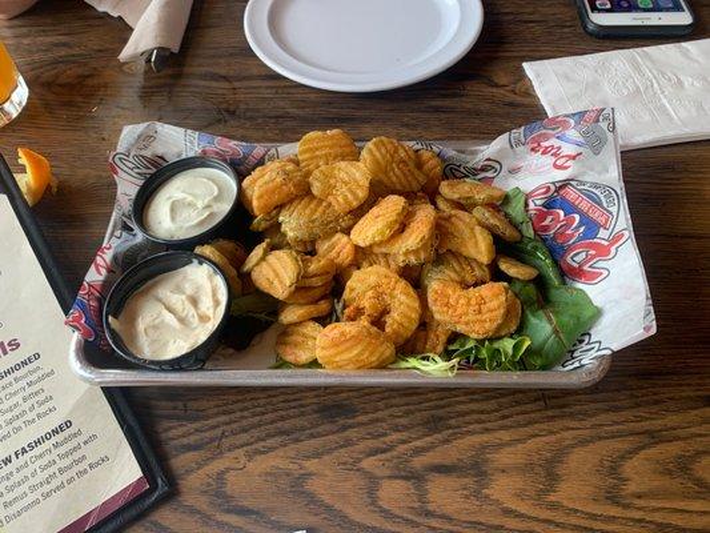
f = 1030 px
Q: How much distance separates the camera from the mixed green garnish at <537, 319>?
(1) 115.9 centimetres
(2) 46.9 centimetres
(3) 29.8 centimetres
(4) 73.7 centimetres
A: 2
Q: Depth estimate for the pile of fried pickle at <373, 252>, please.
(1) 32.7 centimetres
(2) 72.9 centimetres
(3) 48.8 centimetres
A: 3
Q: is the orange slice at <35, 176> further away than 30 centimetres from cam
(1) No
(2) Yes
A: 2
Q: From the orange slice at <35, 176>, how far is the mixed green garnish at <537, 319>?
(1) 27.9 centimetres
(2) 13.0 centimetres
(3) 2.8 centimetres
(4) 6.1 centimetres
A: 1
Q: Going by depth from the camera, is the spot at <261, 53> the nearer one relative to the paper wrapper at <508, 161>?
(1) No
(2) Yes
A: 1
